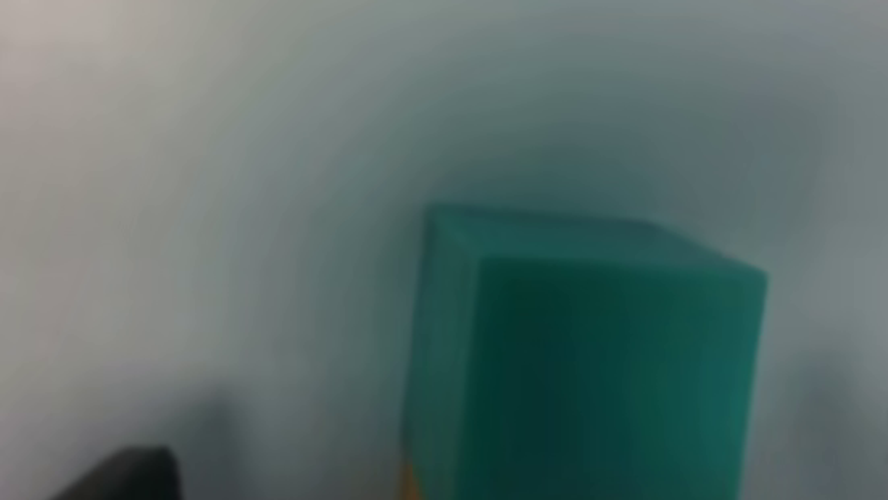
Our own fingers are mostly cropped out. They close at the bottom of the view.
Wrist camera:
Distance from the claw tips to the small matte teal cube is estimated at 19 mm.
